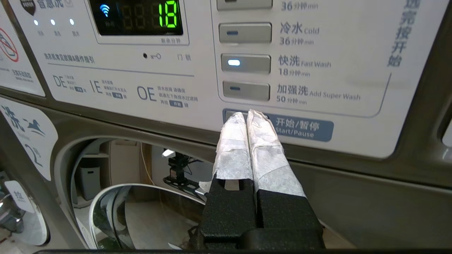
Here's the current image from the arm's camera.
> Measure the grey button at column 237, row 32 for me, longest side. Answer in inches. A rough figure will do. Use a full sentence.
End to end, the grey button at column 237, row 32 spans about 1 in.
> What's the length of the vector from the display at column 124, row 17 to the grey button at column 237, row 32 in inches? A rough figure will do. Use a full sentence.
The grey button at column 237, row 32 lies at a distance from the display at column 124, row 17 of about 3 in.
